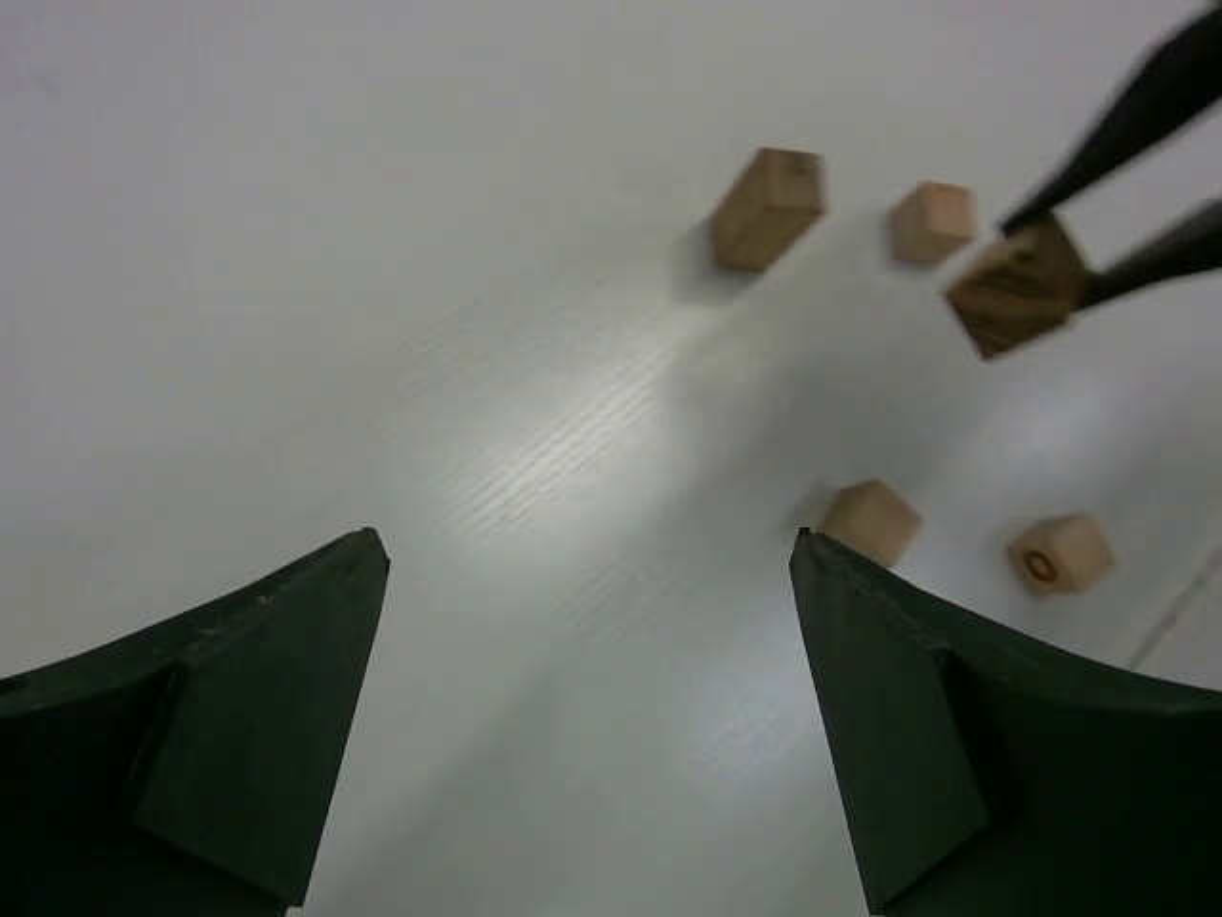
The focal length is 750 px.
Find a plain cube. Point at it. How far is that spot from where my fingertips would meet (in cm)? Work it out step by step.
Where the fingertips would meet: at (584, 552), depth ≈ 14.9 cm
Plain cube: at (1024, 287), depth ≈ 23.6 cm
Forward = object depth − fingertip depth = 23.6 − 14.9 = 8.7 cm
Right of the fingertips ≈ 13.6 cm
Down from the fingertips ≈ -7.3 cm
Straight-line distance = √(forward² + right² + down²) = √(8.7² + 13.6² + (-7.3)²) = 17.7 cm
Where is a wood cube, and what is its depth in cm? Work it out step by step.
Position in the image: (774, 201)
Edge pixels: (725, 267), (812, 154)
Span in pixels = √((812 − 725)² + (267 − 154)²) = 143 px
True span ≈ 6.5 cm
Depth = focal length × true span / span in pixels = 750 × 6.5 / 143 = 34.1 cm
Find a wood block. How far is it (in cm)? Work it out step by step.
Position in the image: (1058, 554)
Edge pixels: (1044, 522), (1078, 590)
Span in pixels = √((1078 − 1044)² + (590 − 522)²) = 76 px
True span ≈ 3.6 cm
Depth = focal length × true span / span in pixels = 750 × 3.6 / 76 = 35.5 cm
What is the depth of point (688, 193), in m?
0.38
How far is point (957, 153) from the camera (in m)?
0.43
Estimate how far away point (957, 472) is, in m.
0.38
